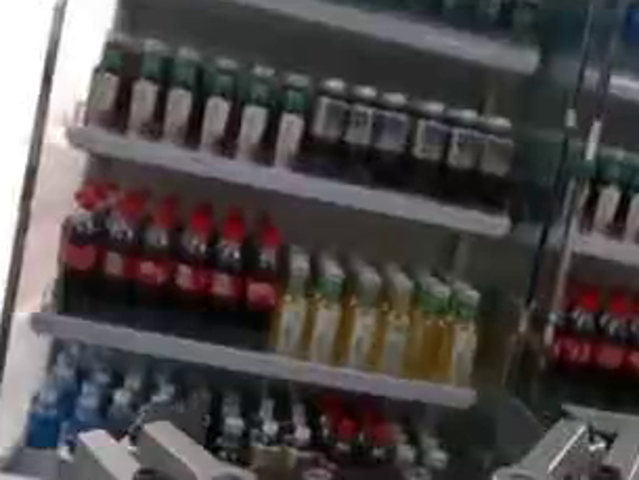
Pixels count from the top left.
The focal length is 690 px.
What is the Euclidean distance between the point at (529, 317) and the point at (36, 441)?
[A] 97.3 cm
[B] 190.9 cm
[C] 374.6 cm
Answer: [A] 97.3 cm
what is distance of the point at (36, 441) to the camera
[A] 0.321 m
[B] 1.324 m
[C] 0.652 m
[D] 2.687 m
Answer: [B] 1.324 m
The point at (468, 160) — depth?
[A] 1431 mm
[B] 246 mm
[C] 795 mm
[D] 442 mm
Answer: [A] 1431 mm
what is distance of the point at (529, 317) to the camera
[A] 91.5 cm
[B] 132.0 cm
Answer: [B] 132.0 cm
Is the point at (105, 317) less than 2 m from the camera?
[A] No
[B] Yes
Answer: [B] Yes
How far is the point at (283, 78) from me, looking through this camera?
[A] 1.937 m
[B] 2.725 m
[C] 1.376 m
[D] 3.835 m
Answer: [C] 1.376 m
